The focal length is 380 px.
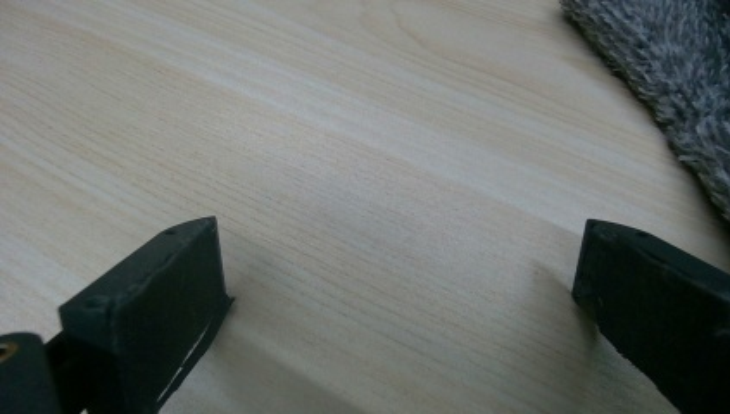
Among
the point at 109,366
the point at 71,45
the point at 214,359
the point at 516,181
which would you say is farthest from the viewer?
the point at 71,45

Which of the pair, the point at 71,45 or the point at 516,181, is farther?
the point at 71,45

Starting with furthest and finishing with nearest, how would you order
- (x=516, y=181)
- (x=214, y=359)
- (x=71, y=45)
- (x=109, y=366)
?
(x=71, y=45) > (x=516, y=181) > (x=214, y=359) > (x=109, y=366)

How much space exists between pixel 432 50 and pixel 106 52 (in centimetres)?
12.2

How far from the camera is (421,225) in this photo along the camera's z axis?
0.352 ft

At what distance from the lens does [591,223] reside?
81mm

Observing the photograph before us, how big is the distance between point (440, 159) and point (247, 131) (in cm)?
6.3

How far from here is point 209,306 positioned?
0.248 ft

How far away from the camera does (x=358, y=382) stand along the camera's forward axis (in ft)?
0.289

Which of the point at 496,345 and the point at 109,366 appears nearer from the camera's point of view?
the point at 109,366

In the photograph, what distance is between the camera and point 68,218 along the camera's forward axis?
4.25 inches

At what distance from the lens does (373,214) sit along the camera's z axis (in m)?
0.109

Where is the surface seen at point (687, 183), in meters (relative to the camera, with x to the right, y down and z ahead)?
(0.099, -0.007, 0.114)

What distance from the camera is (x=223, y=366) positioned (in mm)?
89

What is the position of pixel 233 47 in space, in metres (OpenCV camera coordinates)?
(-0.049, -0.060, 0.141)

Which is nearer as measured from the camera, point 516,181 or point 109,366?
point 109,366

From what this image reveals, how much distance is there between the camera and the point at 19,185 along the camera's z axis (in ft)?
0.370

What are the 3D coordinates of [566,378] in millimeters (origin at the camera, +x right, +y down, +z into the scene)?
(48, 41, 89)

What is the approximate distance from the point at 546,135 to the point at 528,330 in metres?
0.064

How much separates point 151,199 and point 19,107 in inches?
2.53

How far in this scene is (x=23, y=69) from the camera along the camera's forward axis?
135mm

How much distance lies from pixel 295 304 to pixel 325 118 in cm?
6.2

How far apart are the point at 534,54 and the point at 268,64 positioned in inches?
3.90
